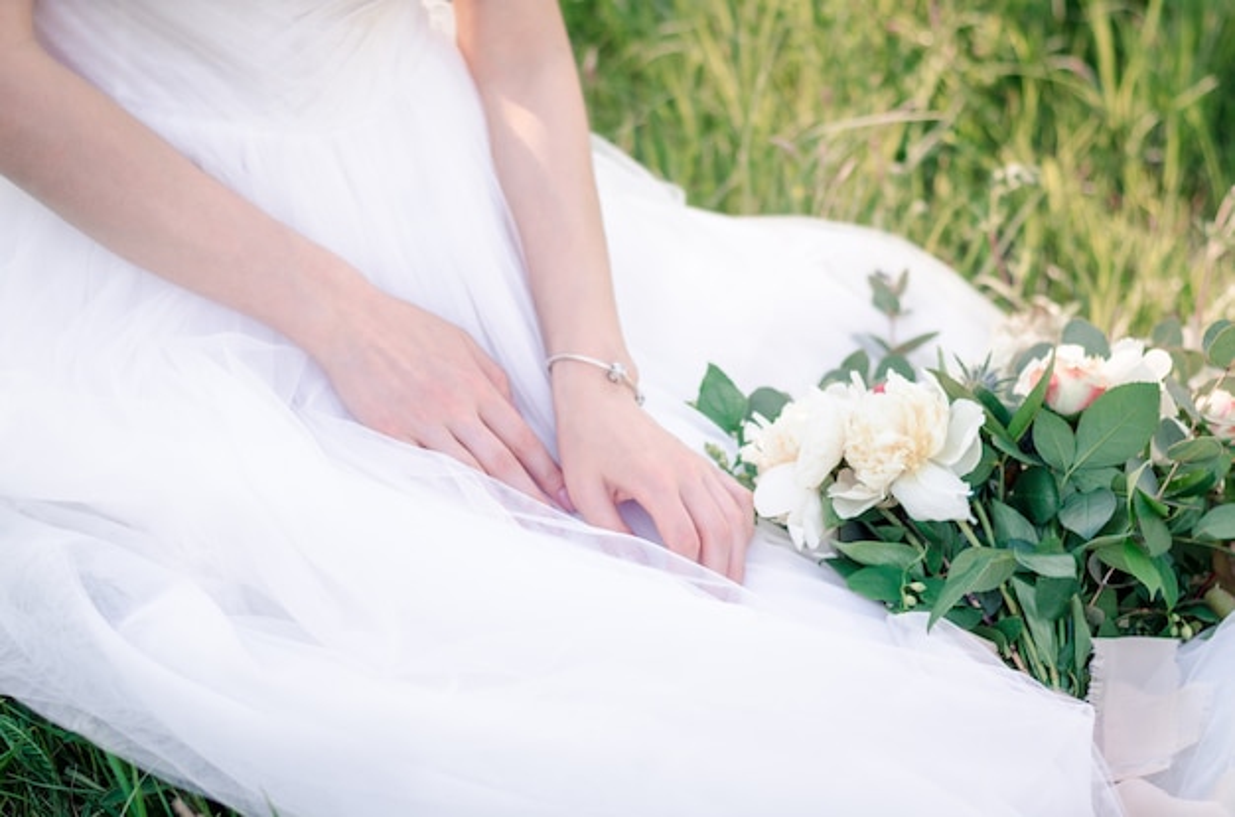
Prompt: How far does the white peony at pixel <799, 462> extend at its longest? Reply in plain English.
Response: A ruler laid along the white peony at pixel <799, 462> would read about 0.09 metres.

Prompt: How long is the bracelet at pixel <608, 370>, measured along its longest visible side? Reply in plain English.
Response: Judging from the image, the bracelet at pixel <608, 370> is about 0.06 metres long.

